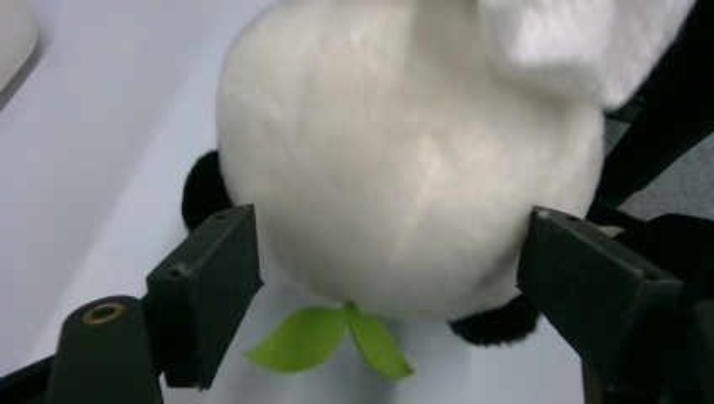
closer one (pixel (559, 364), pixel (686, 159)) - pixel (559, 364)
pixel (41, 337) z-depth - 158 millimetres
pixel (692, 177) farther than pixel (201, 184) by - 900 millimetres
